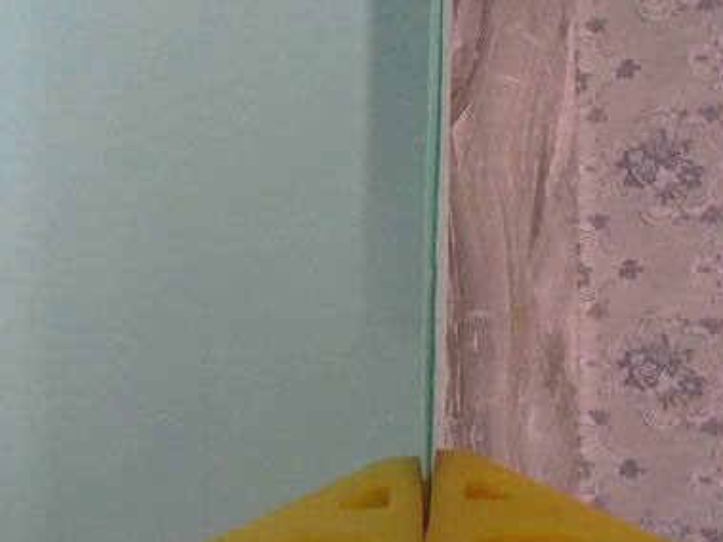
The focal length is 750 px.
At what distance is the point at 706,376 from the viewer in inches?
15.61

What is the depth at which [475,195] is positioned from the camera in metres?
0.314

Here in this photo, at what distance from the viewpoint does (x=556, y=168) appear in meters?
0.373

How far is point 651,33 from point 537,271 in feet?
0.519

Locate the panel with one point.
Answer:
(201, 231)

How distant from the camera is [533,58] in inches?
13.79

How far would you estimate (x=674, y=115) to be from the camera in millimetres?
395

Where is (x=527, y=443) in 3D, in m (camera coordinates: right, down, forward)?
(0.080, 0.082, 0.359)

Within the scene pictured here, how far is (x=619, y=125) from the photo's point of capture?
1.362ft

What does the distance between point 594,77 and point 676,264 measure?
118mm

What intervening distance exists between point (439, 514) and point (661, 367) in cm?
37.2

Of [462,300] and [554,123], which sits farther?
[554,123]

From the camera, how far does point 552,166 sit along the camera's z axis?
0.371 meters

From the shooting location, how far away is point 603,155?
1.387ft

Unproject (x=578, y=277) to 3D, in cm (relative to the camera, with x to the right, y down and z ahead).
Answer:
(12.9, 0.4, 43.5)

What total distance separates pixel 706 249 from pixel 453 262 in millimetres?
174

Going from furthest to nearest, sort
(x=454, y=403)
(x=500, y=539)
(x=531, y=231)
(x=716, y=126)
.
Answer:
(x=716, y=126) → (x=531, y=231) → (x=454, y=403) → (x=500, y=539)

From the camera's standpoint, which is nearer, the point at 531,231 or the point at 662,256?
the point at 531,231
